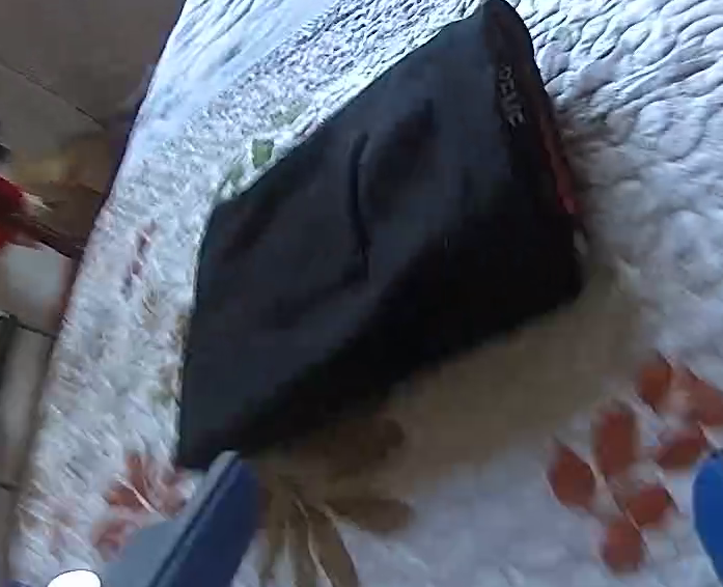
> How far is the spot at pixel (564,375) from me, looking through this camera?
Depth: 277 mm.
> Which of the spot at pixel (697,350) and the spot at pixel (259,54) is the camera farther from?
The spot at pixel (259,54) is farther.
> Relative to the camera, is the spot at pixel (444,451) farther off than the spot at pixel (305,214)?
No.
